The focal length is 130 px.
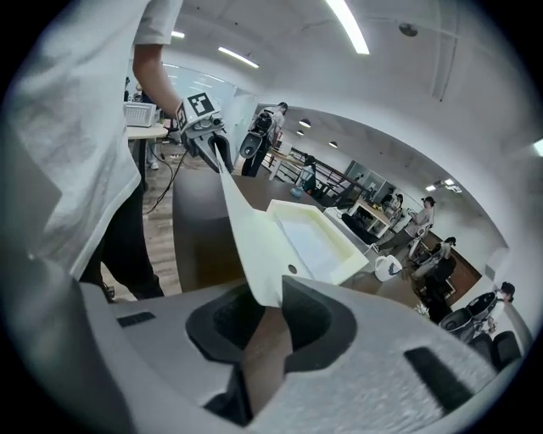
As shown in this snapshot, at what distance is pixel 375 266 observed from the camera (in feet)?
1.340

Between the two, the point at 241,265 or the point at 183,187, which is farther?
the point at 183,187

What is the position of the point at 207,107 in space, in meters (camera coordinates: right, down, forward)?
(-0.145, -0.238, 0.216)

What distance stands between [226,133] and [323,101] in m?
3.543

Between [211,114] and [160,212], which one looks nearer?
[211,114]

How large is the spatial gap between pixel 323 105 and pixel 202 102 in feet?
11.523

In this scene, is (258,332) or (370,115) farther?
(370,115)

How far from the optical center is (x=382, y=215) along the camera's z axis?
2.215m

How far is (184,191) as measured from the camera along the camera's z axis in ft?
1.239

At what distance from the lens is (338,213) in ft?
1.820

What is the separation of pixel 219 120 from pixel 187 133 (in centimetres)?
7.7

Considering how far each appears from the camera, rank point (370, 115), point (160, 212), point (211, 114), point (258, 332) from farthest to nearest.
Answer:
point (370, 115) → point (160, 212) → point (211, 114) → point (258, 332)

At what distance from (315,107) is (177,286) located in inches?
161.24

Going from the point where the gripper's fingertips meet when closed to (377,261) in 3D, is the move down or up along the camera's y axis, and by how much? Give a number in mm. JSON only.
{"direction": "down", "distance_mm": 133}

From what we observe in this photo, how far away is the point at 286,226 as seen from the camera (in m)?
0.424

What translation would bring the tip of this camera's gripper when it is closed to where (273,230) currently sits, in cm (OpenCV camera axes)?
(0.9, -0.3, 28.7)

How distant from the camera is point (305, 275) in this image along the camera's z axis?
0.945 feet

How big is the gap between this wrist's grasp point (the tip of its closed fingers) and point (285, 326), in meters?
0.168

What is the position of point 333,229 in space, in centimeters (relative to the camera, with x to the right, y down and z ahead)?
(21.2, 5.3, 41.7)

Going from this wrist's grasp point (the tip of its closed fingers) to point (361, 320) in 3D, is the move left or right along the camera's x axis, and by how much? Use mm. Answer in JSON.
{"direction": "right", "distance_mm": 47}

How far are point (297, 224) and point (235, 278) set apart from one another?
0.291 metres

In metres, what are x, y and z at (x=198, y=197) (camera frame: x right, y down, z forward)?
(-0.245, -0.056, 0.383)

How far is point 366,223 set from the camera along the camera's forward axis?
11.008 ft

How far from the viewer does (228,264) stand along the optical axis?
0.807 ft

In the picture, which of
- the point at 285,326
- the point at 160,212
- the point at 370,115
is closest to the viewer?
the point at 285,326

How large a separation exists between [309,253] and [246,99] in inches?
214.67

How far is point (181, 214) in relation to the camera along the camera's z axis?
0.968 feet
